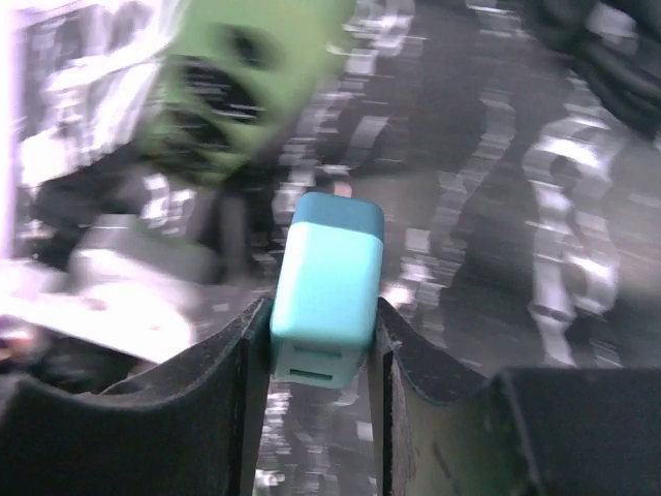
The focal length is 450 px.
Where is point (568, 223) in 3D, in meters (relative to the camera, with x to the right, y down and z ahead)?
(0.100, -0.010, 0.184)

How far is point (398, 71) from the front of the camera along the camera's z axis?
0.24 meters

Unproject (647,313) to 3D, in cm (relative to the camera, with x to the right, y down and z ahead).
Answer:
(12.1, 2.5, 16.6)

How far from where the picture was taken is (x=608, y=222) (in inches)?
6.88

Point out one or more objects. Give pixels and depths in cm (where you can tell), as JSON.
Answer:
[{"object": "strip", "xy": [235, 72]}, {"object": "teal plug", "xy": [327, 280], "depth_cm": 12.0}]

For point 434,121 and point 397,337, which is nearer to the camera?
point 397,337

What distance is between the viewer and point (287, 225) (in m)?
0.29

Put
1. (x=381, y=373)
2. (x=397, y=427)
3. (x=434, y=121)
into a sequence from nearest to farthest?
(x=397, y=427)
(x=381, y=373)
(x=434, y=121)

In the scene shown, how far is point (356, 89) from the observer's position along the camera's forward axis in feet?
0.84

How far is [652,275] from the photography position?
0.17 m

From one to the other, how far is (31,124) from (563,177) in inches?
25.59

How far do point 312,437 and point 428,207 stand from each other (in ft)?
0.52

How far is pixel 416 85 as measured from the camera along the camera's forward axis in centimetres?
23.2

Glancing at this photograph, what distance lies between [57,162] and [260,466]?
1.330ft

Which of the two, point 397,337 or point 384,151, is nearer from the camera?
point 397,337

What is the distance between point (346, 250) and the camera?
12.4cm

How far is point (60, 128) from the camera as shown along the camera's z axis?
1.705 feet

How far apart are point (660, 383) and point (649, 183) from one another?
16.9cm
